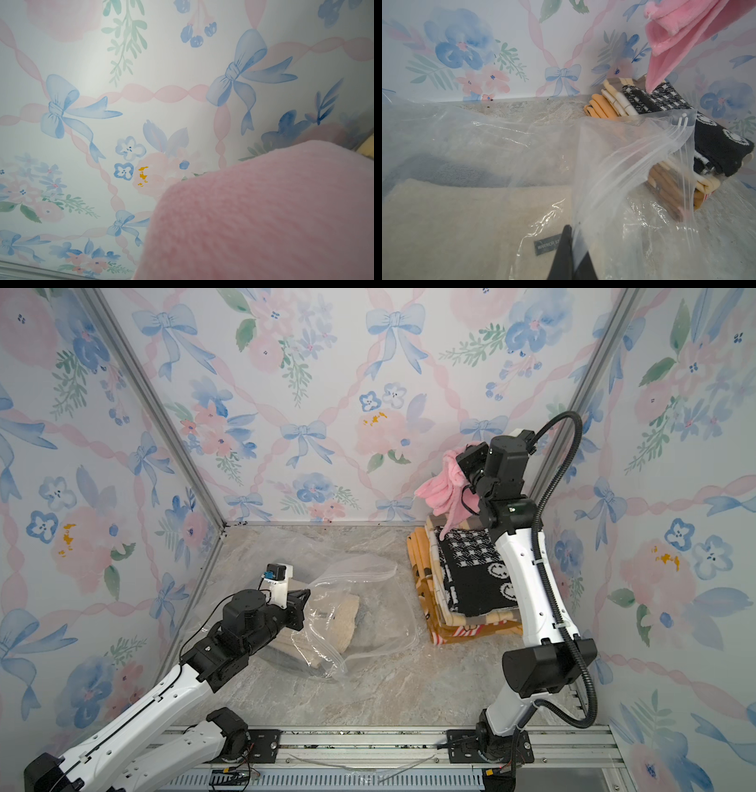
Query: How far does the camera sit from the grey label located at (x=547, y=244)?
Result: 234 mm
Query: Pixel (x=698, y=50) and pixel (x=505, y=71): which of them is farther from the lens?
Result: Pixel (x=698, y=50)
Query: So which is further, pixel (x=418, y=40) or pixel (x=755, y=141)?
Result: Pixel (x=755, y=141)
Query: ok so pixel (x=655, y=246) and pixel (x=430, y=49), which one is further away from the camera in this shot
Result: Pixel (x=430, y=49)
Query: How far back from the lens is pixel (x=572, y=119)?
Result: 534 mm
